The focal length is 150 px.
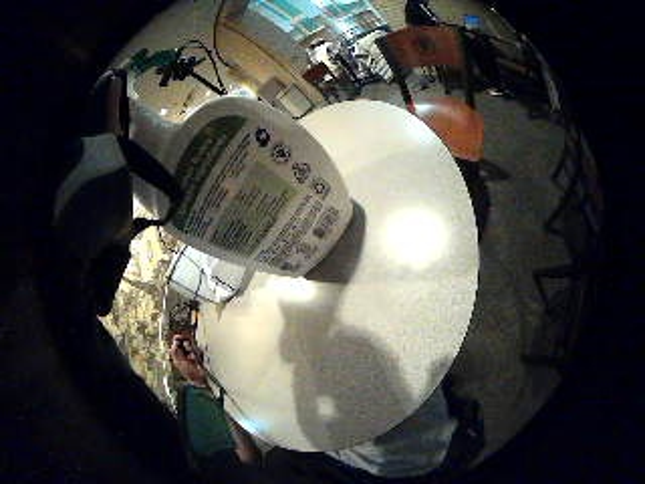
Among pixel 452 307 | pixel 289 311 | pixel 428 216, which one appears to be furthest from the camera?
pixel 289 311

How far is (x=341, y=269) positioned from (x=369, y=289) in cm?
3.1

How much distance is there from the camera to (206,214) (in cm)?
6.9

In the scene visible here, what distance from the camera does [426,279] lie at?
89mm

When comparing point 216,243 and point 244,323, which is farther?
point 244,323

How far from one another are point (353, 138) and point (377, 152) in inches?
2.19

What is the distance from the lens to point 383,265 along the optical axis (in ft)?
0.36

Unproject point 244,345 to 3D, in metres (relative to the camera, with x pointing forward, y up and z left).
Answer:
(0.166, -0.160, 0.117)

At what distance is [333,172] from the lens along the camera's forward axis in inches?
4.17

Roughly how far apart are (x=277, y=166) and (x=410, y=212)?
0.10 metres

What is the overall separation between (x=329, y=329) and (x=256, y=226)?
100 mm

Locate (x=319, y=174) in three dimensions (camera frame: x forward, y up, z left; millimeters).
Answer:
(97, 39, 5)

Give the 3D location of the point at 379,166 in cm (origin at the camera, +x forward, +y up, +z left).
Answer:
(14.5, 6.9, -5.4)

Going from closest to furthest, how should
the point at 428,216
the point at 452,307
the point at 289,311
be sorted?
the point at 452,307, the point at 428,216, the point at 289,311

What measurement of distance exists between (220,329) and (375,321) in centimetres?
29.8

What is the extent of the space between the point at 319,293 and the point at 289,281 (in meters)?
0.04

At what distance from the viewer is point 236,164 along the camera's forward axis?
67 millimetres

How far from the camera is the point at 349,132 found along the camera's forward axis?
19.7cm

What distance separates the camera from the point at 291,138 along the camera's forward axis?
78 mm

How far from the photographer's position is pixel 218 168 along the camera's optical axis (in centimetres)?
6.2

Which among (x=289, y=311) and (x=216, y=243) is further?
(x=289, y=311)

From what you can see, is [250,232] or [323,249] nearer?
[250,232]

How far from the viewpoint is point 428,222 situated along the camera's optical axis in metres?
0.10
